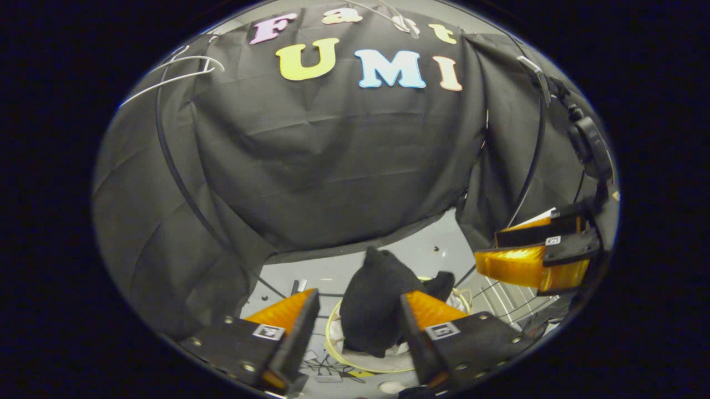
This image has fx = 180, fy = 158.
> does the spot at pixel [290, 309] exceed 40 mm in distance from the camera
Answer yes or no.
Yes.
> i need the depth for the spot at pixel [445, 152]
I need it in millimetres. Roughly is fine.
Roughly 818 mm.
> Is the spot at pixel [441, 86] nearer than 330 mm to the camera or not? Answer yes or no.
No.
